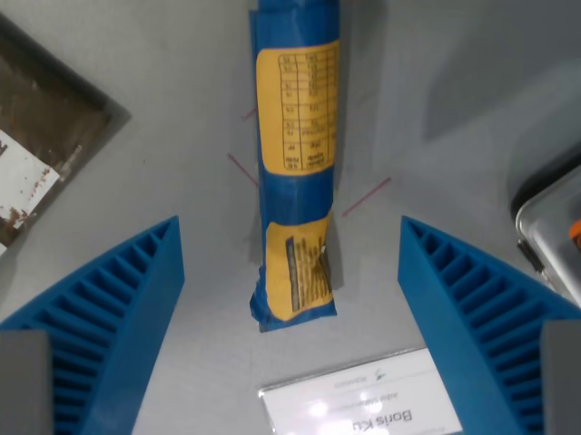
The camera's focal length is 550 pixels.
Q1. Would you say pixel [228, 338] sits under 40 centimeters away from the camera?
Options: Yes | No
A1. Yes

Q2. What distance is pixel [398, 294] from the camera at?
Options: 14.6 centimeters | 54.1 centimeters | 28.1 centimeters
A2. 28.1 centimeters

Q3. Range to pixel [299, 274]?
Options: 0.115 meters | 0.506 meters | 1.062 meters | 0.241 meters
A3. 0.241 meters

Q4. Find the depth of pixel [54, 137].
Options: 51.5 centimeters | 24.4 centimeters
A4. 24.4 centimeters

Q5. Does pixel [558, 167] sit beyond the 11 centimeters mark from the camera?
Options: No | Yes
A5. Yes

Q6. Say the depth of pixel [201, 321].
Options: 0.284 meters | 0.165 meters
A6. 0.284 meters

